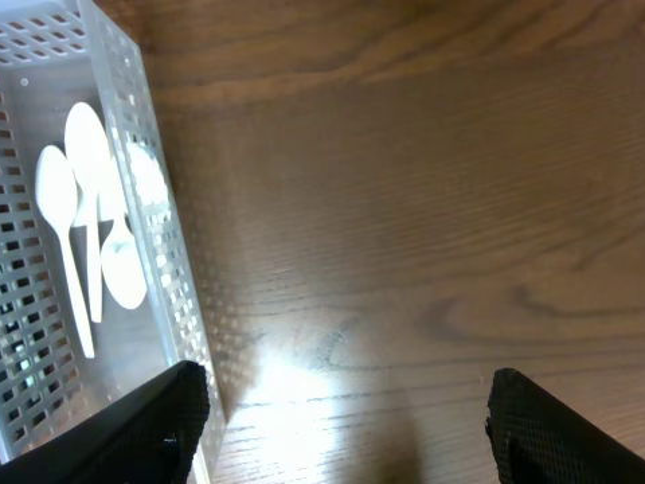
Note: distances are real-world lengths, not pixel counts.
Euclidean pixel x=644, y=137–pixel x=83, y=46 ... 43.2 centimeters
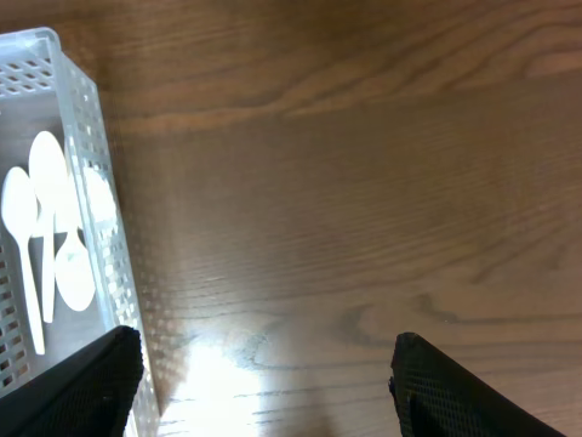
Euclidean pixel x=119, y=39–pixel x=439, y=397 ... 36.8 centimeters
